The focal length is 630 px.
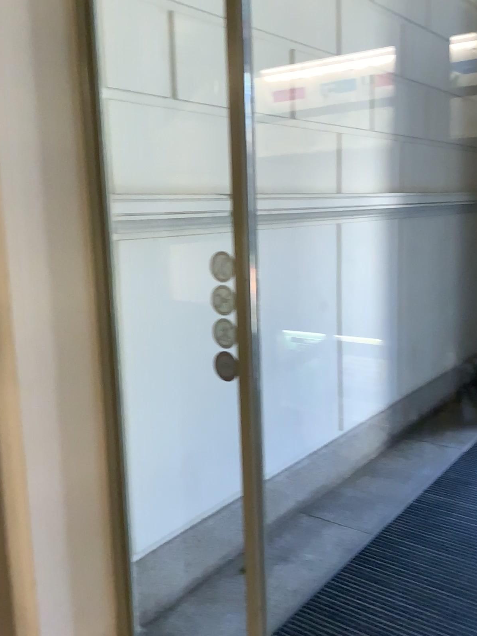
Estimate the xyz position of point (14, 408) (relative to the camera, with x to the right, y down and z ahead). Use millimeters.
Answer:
(-753, 304, 2129)

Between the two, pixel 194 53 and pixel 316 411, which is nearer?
pixel 194 53

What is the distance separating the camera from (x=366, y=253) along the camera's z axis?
430cm

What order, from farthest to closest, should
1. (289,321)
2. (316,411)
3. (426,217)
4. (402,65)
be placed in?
(426,217), (402,65), (316,411), (289,321)

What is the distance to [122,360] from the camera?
2.61 meters

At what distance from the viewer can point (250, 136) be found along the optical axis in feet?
10.2

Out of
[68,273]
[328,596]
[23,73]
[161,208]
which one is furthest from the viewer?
[328,596]

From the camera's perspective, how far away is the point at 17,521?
2189 mm

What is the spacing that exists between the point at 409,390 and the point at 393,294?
78cm

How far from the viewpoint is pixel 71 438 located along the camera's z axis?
2289 mm

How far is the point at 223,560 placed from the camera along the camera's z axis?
10.5 ft

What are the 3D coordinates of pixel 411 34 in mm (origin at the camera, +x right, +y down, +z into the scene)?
(1224, -1998, 4468)

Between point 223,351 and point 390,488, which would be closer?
point 223,351

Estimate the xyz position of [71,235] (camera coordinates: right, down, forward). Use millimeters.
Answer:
(-582, -289, 2196)

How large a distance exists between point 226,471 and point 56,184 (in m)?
1.76

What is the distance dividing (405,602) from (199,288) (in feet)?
5.54

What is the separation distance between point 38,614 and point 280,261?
6.70 ft

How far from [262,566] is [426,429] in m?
3.32

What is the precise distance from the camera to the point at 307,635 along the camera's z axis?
2.67 meters

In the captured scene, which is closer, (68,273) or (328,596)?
(68,273)

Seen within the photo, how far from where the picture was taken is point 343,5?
3.90m

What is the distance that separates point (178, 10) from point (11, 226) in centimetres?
130

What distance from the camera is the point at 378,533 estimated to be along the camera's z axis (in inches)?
137
